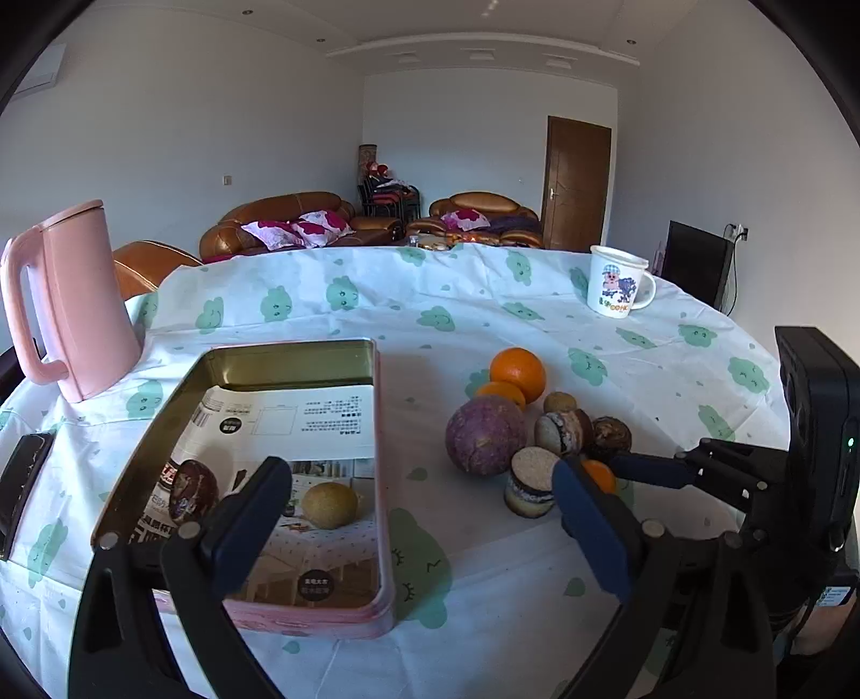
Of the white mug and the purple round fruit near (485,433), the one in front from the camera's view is the purple round fruit.
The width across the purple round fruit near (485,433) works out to 0.042 meters.
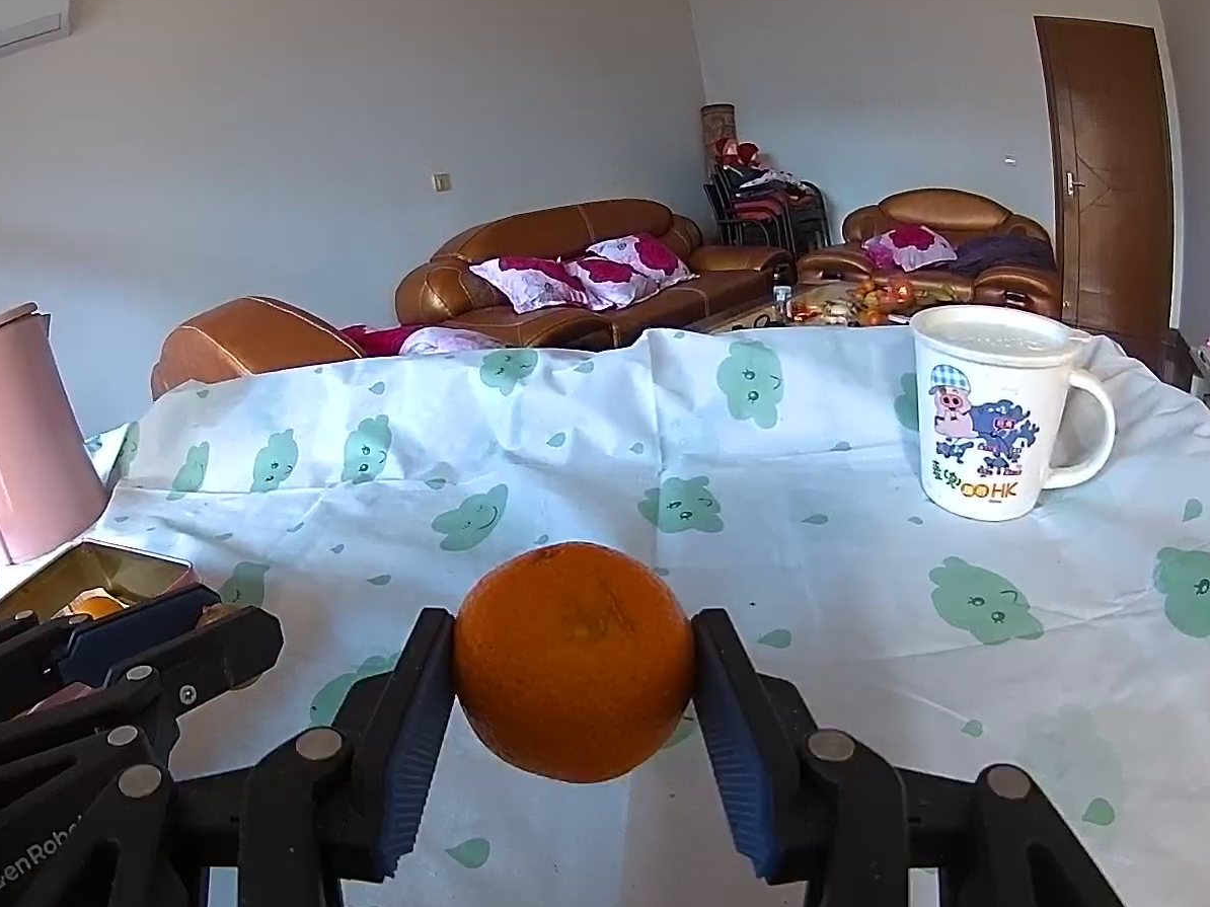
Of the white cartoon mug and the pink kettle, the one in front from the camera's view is the white cartoon mug.
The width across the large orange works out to 0.043 meters.
